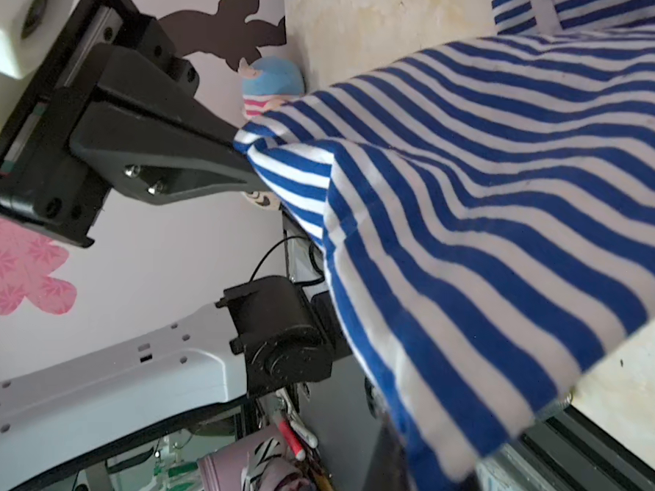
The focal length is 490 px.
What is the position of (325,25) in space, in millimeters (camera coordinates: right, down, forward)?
(-1, -240, 560)

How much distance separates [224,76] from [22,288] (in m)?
0.351

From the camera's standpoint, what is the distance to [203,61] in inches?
27.21

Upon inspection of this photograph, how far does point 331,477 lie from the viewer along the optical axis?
82.1cm

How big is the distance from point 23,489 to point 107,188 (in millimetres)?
267

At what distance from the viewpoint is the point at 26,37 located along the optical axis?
6.49 inches

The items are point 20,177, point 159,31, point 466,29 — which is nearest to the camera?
point 20,177

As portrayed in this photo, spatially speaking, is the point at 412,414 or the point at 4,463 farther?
the point at 4,463

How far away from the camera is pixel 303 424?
34.87 inches

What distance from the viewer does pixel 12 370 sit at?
750 millimetres

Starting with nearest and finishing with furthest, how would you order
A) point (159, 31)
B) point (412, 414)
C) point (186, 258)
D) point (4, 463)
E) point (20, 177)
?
point (412, 414) < point (20, 177) < point (159, 31) < point (4, 463) < point (186, 258)

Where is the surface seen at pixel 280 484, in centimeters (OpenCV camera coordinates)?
(-5.7, 32.0, 81.4)

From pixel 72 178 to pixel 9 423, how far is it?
0.817 ft

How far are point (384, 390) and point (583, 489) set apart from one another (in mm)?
297

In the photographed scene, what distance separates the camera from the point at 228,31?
27.12 inches

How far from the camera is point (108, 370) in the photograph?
1.428 feet

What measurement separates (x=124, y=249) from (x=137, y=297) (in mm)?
67

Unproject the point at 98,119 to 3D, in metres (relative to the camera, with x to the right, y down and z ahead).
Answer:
(-0.090, -0.050, 0.219)

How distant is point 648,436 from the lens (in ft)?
0.855

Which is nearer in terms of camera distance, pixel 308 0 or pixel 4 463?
pixel 4 463

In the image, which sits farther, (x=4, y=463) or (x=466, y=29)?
(x=4, y=463)

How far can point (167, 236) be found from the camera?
2.473 feet

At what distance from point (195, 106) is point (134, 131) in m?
0.026
